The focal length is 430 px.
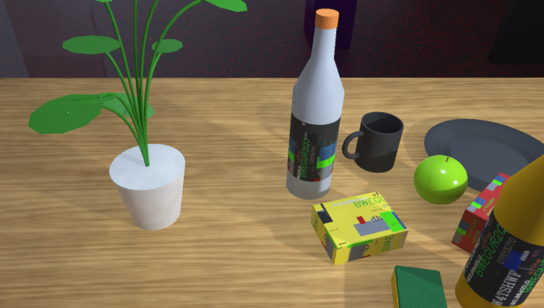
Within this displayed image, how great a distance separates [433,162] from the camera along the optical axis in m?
0.690

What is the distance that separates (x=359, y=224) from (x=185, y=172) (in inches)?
12.64

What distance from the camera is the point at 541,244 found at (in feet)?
1.493

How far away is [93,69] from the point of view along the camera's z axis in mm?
2382

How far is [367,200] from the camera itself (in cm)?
66.4

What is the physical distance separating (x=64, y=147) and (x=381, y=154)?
23.16 inches

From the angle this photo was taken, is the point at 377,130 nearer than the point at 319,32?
No

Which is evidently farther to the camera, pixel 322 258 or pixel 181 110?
pixel 181 110

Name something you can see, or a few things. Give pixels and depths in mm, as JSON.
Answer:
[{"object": "bottle", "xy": [315, 115], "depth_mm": 618}, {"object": "box", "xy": [357, 227], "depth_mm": 618}, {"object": "mug", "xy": [376, 144], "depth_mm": 746}]

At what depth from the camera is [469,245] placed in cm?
63.1

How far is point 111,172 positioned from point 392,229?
0.410 metres

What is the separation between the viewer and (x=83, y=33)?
225.6 cm

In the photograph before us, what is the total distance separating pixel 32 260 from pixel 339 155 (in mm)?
536

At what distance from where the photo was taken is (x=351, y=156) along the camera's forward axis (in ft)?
2.546

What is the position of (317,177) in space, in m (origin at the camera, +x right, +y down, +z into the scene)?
(0.074, 0.038, 0.690)

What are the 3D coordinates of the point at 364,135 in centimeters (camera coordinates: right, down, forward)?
(16.3, -3.2, 75.3)

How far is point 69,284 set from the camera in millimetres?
569

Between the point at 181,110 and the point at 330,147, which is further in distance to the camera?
the point at 181,110
